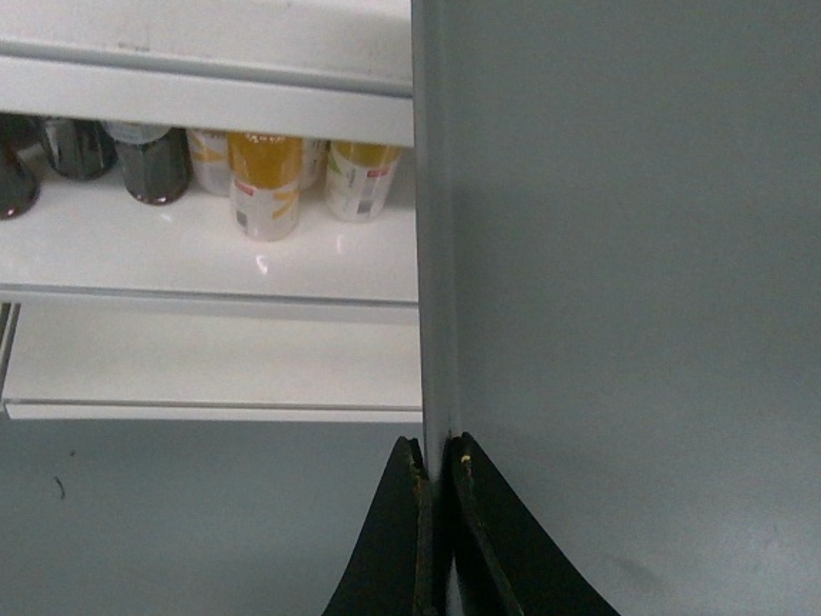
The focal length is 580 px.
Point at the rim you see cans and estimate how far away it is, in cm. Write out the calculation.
Position in the image: (266, 179)
Edges: (230, 186), (300, 186)
Apparent size = 300 − 230 = 70 px
True size ≈ 6.2 cm
Depth = focal length × true size / apparent size = 580 × 6.2 / 70 = 51.4 cm
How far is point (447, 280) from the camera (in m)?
0.114
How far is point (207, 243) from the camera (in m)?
0.567
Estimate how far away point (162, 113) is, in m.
0.292
